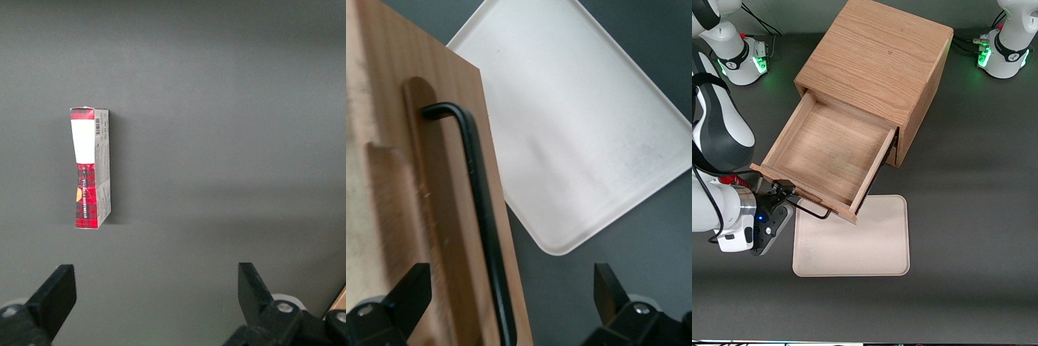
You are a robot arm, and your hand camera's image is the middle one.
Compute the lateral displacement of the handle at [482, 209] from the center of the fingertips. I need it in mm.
left: 16
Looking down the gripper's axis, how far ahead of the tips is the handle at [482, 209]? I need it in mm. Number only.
6
